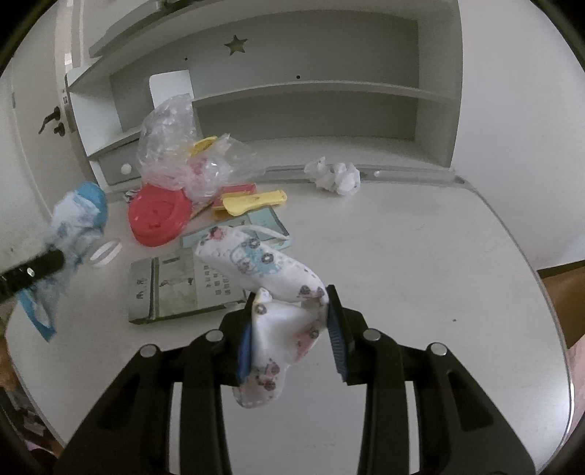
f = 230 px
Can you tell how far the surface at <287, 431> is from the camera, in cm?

Roughly 9.3 cm.

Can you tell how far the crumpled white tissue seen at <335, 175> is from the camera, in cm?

Roughly 23.6 cm.

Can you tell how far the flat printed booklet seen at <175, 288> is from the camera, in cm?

Roughly 15.6 cm.

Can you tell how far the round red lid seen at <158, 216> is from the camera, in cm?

Roughly 20.9 cm.

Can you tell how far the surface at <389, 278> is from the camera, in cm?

Roughly 16.4 cm.

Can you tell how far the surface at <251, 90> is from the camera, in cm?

Roughly 26.4 cm.

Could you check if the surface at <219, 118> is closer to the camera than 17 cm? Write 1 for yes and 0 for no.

0

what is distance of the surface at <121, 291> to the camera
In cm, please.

Roughly 17.5 cm.

